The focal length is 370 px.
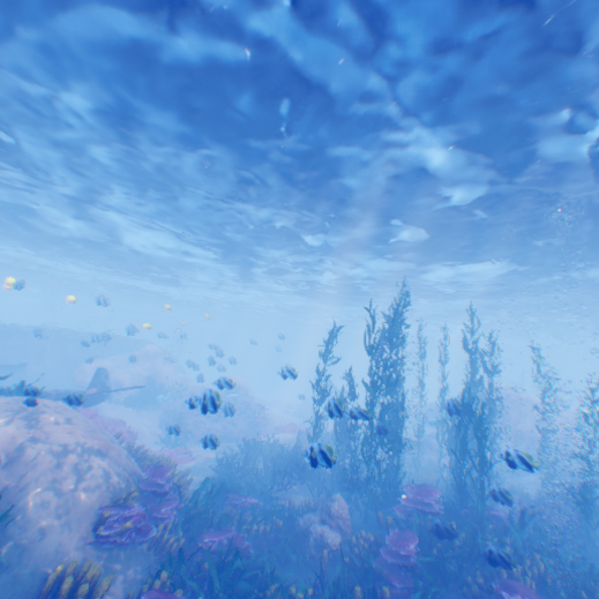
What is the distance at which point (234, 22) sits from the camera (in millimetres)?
8250

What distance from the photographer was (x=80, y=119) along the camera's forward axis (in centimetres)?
1261

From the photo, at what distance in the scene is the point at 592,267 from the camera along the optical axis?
21.2 m

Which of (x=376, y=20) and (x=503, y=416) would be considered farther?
(x=503, y=416)

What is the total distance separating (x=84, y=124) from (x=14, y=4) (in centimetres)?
448

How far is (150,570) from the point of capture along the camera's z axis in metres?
8.42

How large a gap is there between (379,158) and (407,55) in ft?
14.3

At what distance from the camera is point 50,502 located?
26.4 feet

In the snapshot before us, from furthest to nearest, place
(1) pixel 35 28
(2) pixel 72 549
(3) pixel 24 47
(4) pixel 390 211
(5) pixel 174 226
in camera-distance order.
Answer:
(5) pixel 174 226
(4) pixel 390 211
(3) pixel 24 47
(1) pixel 35 28
(2) pixel 72 549

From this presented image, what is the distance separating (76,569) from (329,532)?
6368 mm

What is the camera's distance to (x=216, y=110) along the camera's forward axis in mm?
11293

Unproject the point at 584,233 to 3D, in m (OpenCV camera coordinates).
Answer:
(13.40, -3.10, 16.85)

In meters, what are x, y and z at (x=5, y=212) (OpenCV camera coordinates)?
(-17.98, -5.33, 23.21)

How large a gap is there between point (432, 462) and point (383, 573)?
542 inches

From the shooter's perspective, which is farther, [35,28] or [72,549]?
[35,28]

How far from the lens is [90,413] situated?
15.8 m

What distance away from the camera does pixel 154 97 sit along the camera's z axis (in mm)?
11063

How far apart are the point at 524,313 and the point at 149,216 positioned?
35362 mm

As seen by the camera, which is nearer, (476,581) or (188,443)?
(476,581)

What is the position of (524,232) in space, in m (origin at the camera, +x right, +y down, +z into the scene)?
(10.92, -3.26, 17.48)

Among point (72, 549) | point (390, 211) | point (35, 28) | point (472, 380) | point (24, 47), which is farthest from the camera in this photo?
point (390, 211)

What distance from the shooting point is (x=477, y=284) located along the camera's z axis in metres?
27.7

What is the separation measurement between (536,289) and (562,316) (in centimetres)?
1276
